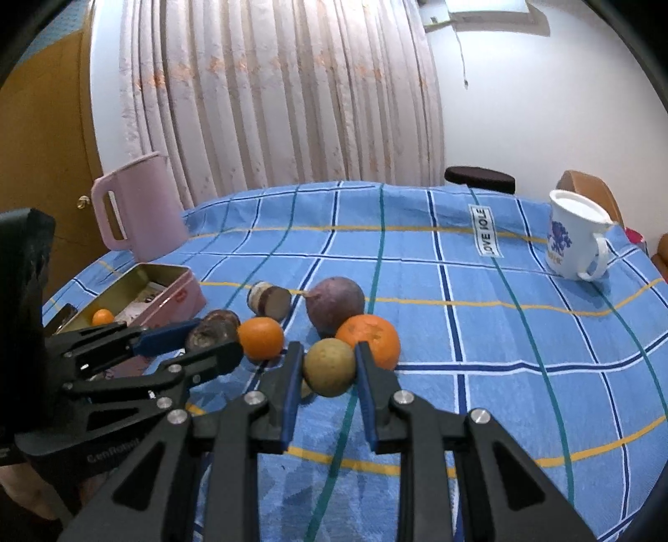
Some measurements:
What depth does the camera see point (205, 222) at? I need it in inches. about 20.0 in
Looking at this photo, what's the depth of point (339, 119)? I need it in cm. about 127.8 cm
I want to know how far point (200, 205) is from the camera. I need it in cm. about 54.1 cm
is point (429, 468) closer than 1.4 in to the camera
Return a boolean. false
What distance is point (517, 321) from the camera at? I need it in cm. about 18.5 cm
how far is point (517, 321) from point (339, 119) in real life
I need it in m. about 1.490 m
